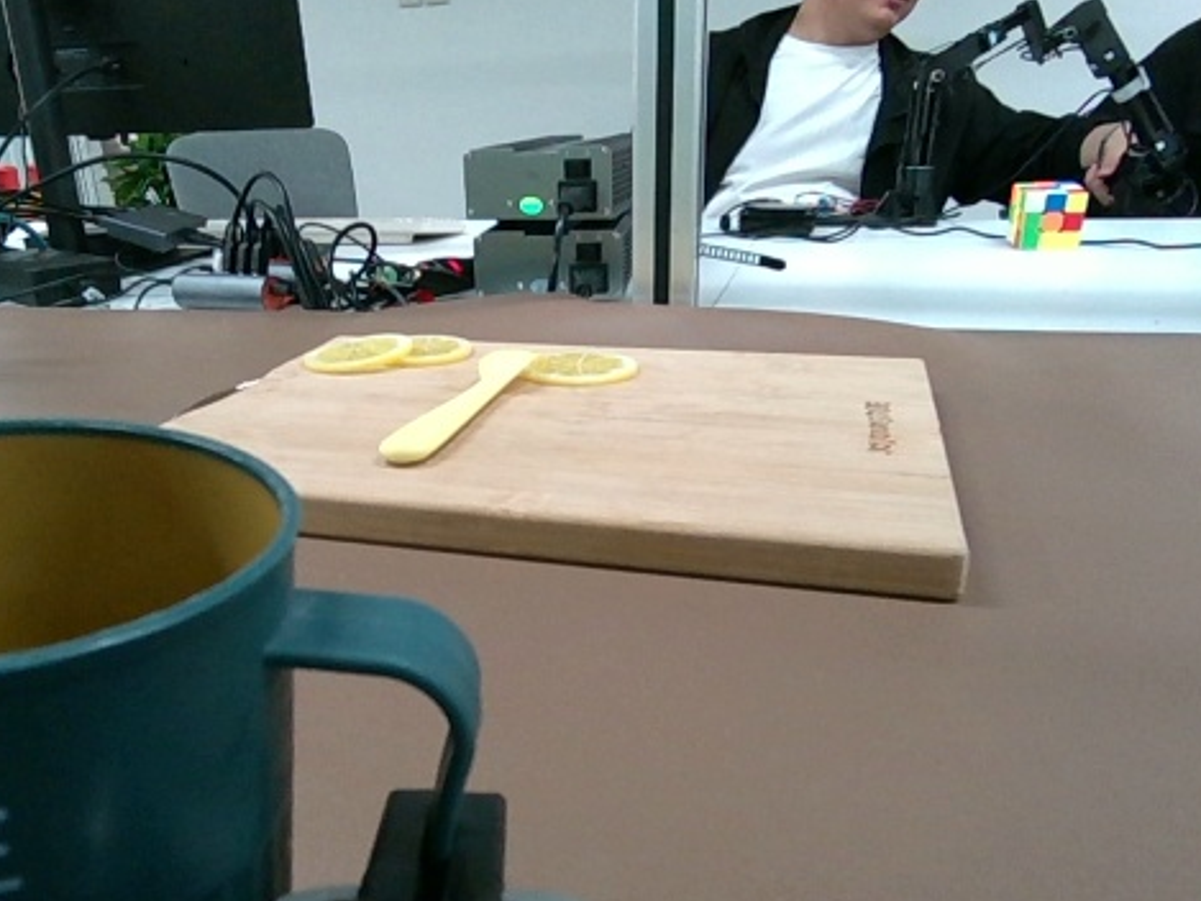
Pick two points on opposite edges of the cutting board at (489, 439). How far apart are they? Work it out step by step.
Actual size: about 32.7 cm
Edge pixels: (189, 412), (951, 481)
Size in pixels = sqrt((951 - 189)^2 + (481 - 412)^2) = 765 px
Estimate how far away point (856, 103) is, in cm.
143.3
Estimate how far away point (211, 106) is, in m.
1.075
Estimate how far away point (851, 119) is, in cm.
143.8
